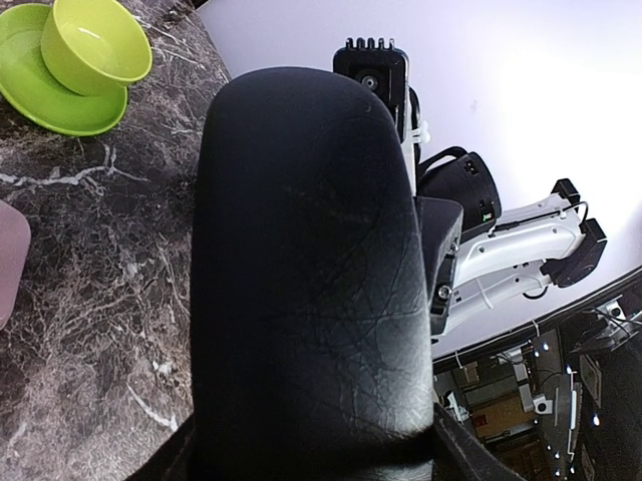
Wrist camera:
Between the spot at pixel (182, 418) and the spot at pixel (122, 184), the one more in the foreground is the spot at pixel (182, 418).
Between the spot at pixel (157, 58) and the spot at pixel (285, 172), the one more in the foreground is the spot at pixel (285, 172).
Between the spot at pixel (125, 284) and the spot at pixel (242, 236), the one more in the foreground is the spot at pixel (242, 236).
The spot at pixel (263, 398) appears at a camera distance of 2.7 inches.
Straight-line distance, the spot at pixel (285, 172) to the spot at pixel (157, 58): 16.6 inches.
